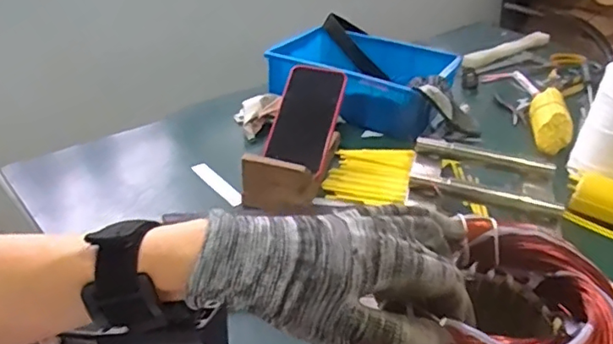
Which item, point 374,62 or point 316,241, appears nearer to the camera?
point 316,241

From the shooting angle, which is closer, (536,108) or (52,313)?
(52,313)

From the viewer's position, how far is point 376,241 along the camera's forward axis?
0.903ft

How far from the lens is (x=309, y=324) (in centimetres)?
26.4

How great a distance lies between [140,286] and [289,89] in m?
0.524

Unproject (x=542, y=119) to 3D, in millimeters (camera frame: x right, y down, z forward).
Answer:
(356, -79, 844)

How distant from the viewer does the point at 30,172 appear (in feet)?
2.518

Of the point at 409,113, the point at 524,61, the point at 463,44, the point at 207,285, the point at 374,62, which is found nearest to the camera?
the point at 207,285

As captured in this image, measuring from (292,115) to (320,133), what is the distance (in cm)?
4.6

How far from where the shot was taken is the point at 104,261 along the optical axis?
274 millimetres

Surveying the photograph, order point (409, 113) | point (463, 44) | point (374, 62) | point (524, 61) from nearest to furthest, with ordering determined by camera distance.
point (409, 113) → point (374, 62) → point (524, 61) → point (463, 44)

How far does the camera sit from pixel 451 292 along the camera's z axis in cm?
28.4

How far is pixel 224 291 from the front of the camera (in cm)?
27.0

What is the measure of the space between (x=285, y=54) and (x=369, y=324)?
28.15 inches

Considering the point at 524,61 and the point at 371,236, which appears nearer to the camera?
the point at 371,236

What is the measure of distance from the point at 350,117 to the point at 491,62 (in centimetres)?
42.5

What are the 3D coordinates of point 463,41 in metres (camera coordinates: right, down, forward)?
(0.391, -0.323, 1.391)

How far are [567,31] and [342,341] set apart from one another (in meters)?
1.851

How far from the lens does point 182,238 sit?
0.896 feet

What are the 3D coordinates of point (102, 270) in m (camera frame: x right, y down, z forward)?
(-0.099, 0.048, 0.273)

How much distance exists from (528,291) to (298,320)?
0.180 metres

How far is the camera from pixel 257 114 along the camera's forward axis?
830 mm

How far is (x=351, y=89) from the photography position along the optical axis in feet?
2.758
